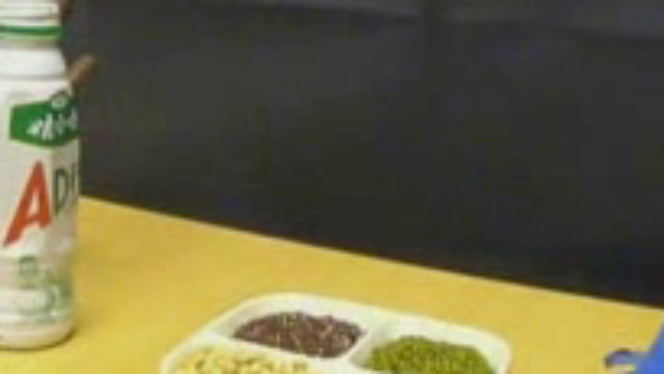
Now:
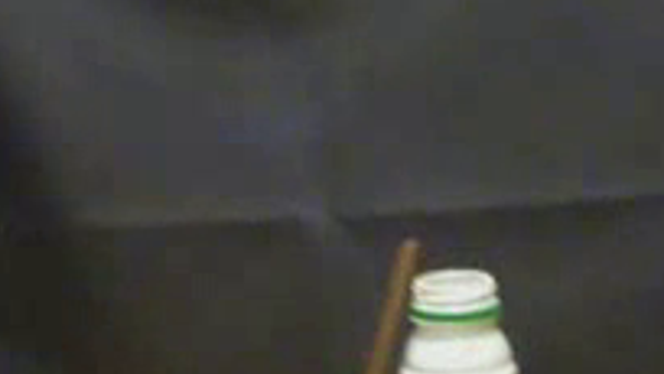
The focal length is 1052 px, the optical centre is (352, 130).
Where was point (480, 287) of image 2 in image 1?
[42, 11]
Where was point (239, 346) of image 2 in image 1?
out of view
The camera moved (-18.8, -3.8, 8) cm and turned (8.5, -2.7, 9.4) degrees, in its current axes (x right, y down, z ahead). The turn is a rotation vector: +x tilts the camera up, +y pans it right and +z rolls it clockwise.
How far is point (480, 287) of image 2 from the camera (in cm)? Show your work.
Same point in image 1: (42, 11)
Lens distortion: too large to triangulate
Depth ≈ 43.2 cm
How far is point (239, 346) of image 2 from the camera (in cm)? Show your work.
Same point in image 1: out of view, so can't triangulate
Depth ≈ 81.9 cm
